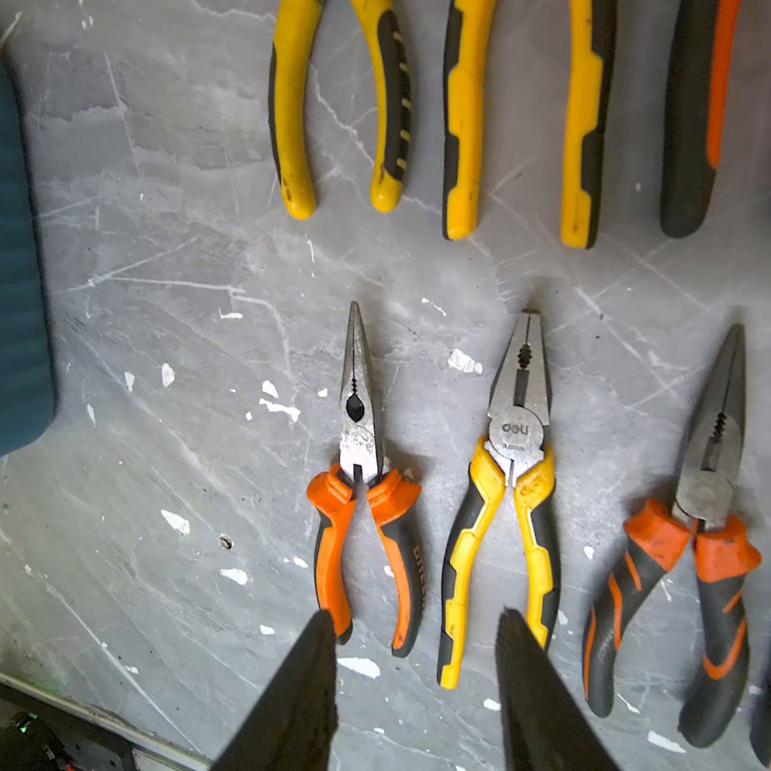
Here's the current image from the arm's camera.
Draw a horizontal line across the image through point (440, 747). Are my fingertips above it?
yes

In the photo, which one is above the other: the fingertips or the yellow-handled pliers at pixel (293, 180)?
the yellow-handled pliers at pixel (293, 180)

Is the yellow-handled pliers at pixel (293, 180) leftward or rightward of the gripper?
left

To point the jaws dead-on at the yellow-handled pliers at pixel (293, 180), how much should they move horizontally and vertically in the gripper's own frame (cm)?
left: 4.7, then up: 7.9

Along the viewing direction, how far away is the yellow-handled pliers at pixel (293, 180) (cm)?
17.5

